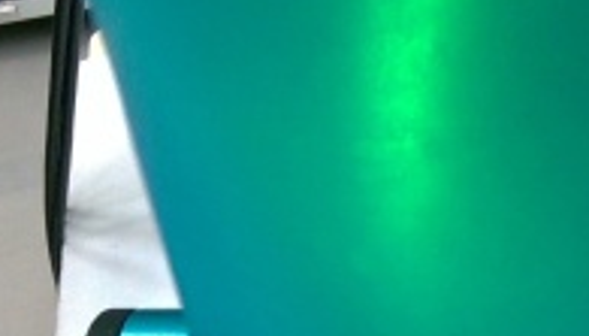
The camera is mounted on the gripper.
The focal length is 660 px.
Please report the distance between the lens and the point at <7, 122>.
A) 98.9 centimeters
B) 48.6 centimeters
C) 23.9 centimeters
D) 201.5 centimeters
D)
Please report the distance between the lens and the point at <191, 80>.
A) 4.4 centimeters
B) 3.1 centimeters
A)
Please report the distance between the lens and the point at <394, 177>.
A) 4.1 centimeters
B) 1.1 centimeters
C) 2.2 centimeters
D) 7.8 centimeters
A)
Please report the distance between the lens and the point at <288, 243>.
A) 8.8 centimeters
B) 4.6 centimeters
B)
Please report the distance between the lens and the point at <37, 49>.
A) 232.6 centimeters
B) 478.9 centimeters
A)
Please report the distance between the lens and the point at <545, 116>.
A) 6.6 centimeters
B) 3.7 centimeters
B)
